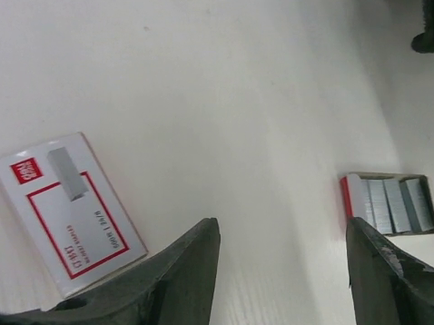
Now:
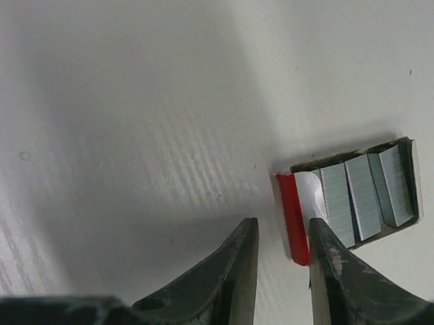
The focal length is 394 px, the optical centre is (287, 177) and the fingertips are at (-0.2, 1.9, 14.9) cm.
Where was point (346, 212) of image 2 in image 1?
[385, 211]
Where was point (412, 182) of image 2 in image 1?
[431, 204]
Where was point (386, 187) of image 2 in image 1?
[412, 203]
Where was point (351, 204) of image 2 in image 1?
[389, 207]
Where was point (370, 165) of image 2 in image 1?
[400, 186]
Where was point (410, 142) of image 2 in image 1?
[427, 179]
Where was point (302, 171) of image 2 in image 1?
[357, 175]
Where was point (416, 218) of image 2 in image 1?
out of view
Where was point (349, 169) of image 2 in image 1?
[386, 184]
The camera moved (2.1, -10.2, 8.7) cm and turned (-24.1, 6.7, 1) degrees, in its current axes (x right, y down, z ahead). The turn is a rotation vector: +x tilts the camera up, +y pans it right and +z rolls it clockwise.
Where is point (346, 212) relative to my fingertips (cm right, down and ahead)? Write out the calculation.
Match in image 1: (385, 211)
Lens distortion: small
Corrected for the turn = (385, 211) rotated by (24.1, -6.7, -1) degrees = (340, 40)
Disparity in y = 40 - 212 = -172 px
Pixels from centre = 40 - 177 = -137 px
Depth = (focal length * move down - pixels from centre * move ahead) / disparity = (394 * (-10.2) - (-137) * 8.7) / (-172) = (-4018.8 - (-1191.9)) / (-172) = -2826.9 / (-172) = 16.4 cm
Right of the camera = (x - centre x) * depth / focal length = (346 - 287) * 16.4 / 394 = 2.5 cm
Down from the camera = (y - centre y) * depth / focal length = (212 - 177) * 16.4 / 394 = 1.5 cm
Offset = (right, down, depth) - fingertips = (2.5, 1.5, 16.4) - (-0.2, 1.9, 14.9) = (2.7, -0.4, 1.5) cm
Between the fingers? maybe
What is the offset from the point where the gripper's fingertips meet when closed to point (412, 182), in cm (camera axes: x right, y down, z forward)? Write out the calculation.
Match in image 1: (431, 204)
Lens distortion: small
Corrected for the turn = (431, 204) rotated by (24.1, -6.7, -1) degrees = (386, 32)
Disparity in y = 32 - 182 = -150 px
Pixels from centre = 32 - 177 = -145 px
Depth = (focal length * move down - pixels from centre * move ahead) / disparity = (394 * (-10.2) - (-145) * 8.7) / (-150) = (-4018.8 - (-1261.5)) / (-150) = -2757.3 / (-150) = 18.4 cm
Right of the camera = (x - centre x) * depth / focal length = (412 - 287) * 18.4 / 394 = 5.8 cm
Down from the camera = (y - centre y) * depth / focal length = (182 - 177) * 18.4 / 394 = 0.2 cm
Offset = (right, down, depth) - fingertips = (5.8, 0.2, 18.4) - (-0.2, 1.9, 14.9) = (6.0, -1.7, 3.5) cm
Between the fingers? no
